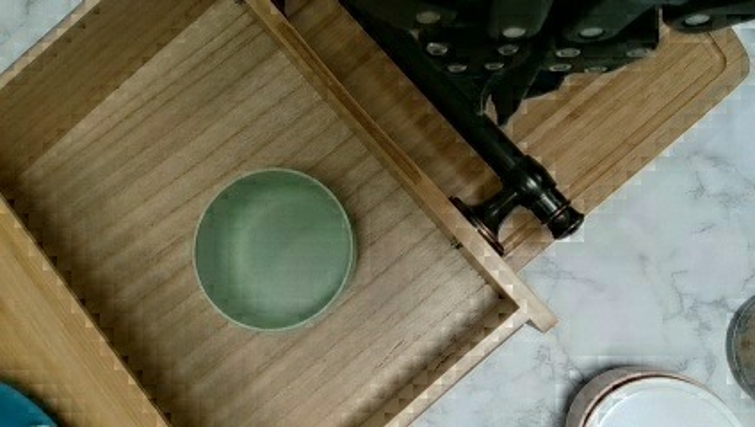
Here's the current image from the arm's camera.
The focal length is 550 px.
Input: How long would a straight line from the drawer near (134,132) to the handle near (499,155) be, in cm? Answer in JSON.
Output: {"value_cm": 29.5}
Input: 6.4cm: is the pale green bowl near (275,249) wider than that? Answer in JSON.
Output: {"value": true}
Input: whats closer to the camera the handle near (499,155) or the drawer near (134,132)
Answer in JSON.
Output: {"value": "handle"}
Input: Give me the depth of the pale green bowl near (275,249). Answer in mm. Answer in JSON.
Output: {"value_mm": 422}
